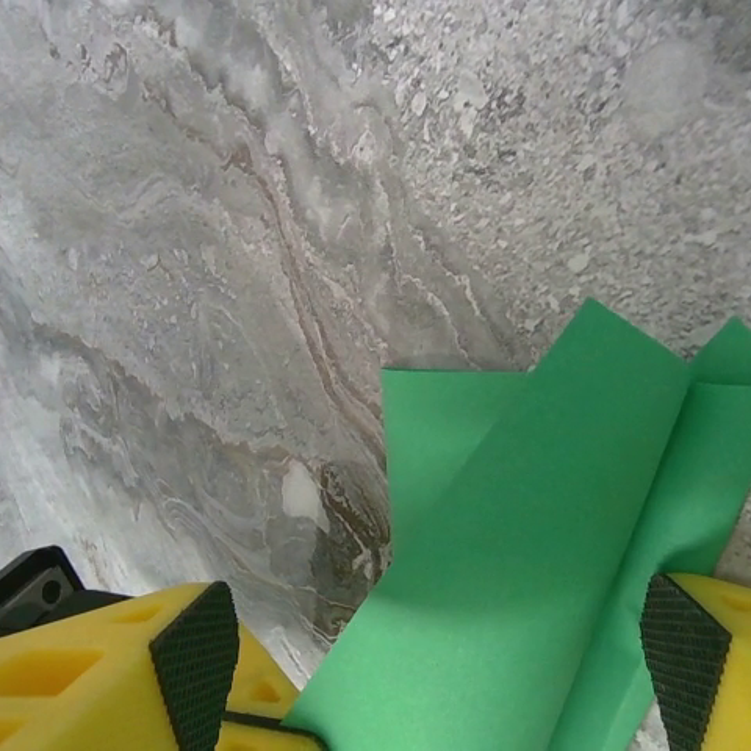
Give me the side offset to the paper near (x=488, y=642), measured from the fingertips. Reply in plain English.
The left/right displacement of the paper near (x=488, y=642) relative to the tool tip is 0.7 centimetres to the right.
